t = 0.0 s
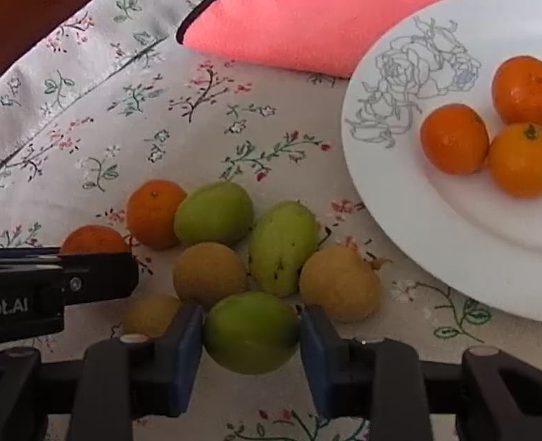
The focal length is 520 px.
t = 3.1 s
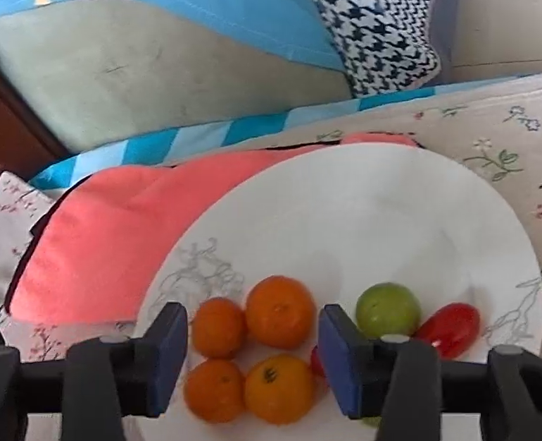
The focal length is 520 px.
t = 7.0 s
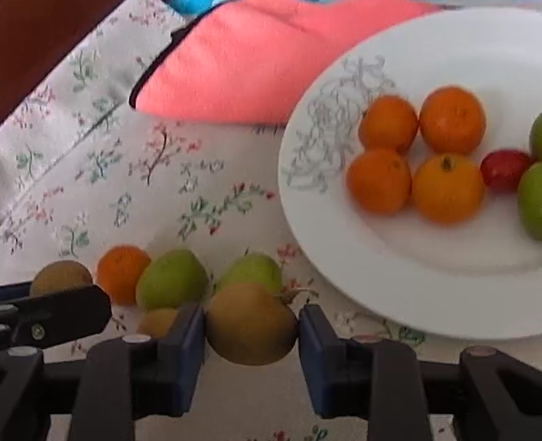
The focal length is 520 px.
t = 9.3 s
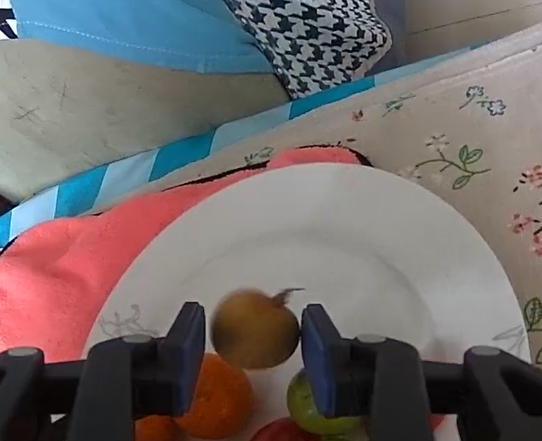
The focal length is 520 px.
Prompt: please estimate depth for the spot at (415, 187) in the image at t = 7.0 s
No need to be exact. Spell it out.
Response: Twenty-two centimetres

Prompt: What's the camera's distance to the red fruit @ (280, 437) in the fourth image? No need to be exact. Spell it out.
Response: Seventeen centimetres

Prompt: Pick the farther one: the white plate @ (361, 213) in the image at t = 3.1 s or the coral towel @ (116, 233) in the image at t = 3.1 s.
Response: The coral towel

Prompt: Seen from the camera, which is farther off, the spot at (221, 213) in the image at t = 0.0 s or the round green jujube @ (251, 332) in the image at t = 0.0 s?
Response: The spot at (221, 213) in the image at t = 0.0 s

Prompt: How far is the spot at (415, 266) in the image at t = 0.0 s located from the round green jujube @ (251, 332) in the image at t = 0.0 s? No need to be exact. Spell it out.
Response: Nine centimetres

